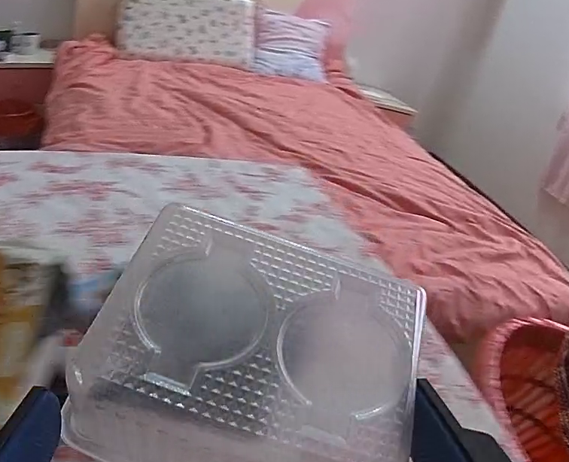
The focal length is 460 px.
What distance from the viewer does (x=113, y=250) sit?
0.358 m

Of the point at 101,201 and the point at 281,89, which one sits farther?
the point at 281,89

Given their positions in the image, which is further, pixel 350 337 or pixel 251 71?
pixel 251 71

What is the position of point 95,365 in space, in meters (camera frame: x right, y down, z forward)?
(-0.043, 0.030, 0.096)

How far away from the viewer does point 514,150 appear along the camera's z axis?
2794 mm

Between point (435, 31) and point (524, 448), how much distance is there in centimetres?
300.8

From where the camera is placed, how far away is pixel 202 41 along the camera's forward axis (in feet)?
6.871

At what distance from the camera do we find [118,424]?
94mm

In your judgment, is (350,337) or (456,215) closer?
(350,337)

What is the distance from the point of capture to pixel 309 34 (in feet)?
7.921

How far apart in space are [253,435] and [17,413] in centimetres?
5.3

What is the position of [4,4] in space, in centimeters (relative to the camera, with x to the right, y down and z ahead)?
(-137.3, -119.5, 185.1)

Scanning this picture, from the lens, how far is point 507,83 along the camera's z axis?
2812 mm

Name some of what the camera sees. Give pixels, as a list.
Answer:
- clear plastic tray (246, 369)

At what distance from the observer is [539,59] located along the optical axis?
2566mm

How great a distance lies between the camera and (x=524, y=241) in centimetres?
134.4

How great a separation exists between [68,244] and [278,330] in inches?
11.50

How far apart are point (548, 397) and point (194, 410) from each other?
56.2 centimetres
